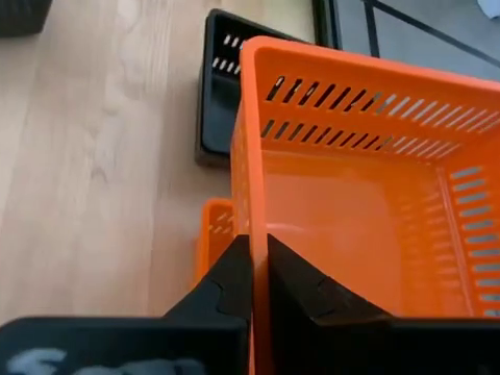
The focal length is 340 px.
Which way should the orange basket near (392, 175) slide to reach the farther side edge of the photo, right or left?
(A) right (B) left
Answer:
(B) left
To make the centring error on the orange basket near (392, 175) worse, should the camera be rotated right or left?
(A) left (B) right
Answer:
(A) left
